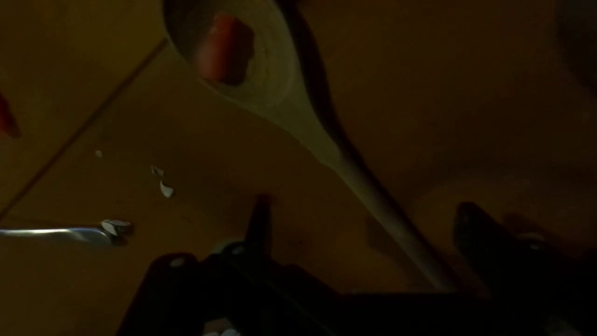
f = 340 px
1. Please report the distance between the lens and the surface at (488, 178).
(A) 19.3 centimetres
(B) 49.3 centimetres
(C) 12.0 centimetres
(D) 30.8 centimetres
A
2. How far is the surface at (262, 126) from where the picture was taken?
(A) 2.0 centimetres
(B) 4.2 centimetres
(C) 19.3 centimetres
(D) 9.0 centimetres
C
3. The surface at (447, 136) or the surface at (28, 251), which one's closer?
(A) the surface at (447, 136)
(B) the surface at (28, 251)
A
4. 20 centimetres: is the surface at (53, 298) farther than that from the camera?
(A) No
(B) Yes
B
5. Give me the depth of the surface at (312, 236).
(A) 5.7 centimetres
(B) 11.5 centimetres
(C) 22.9 centimetres
(D) 2.9 centimetres
C
6. Could you check if the surface at (145, 221) is closer to the camera than 50 centimetres?
(A) Yes
(B) No
A
